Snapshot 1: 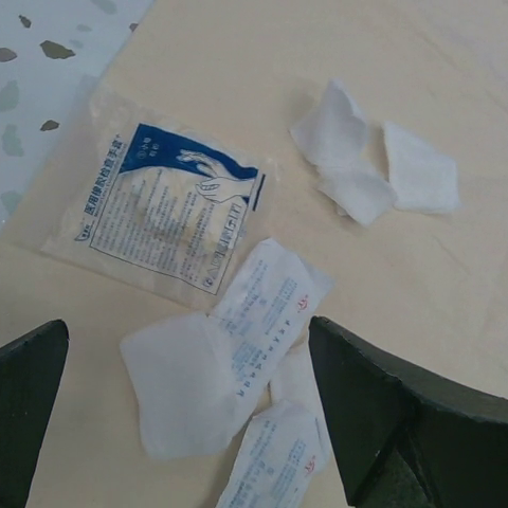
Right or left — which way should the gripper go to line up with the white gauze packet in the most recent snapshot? Left.
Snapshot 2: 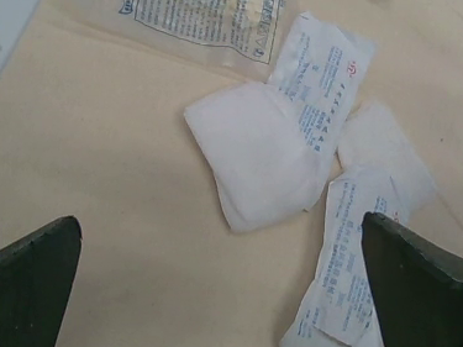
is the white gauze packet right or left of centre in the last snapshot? Right.
